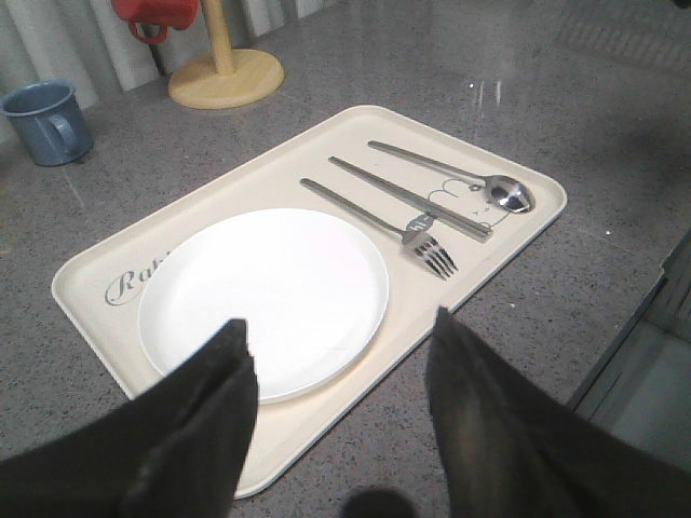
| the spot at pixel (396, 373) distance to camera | 0.352 m |
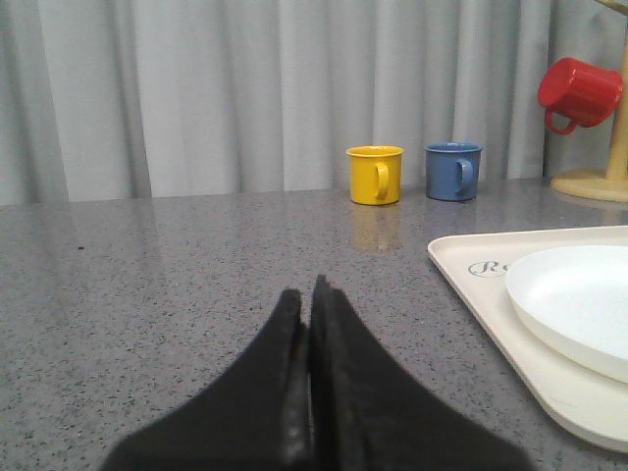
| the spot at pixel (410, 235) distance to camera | 0.511 m |
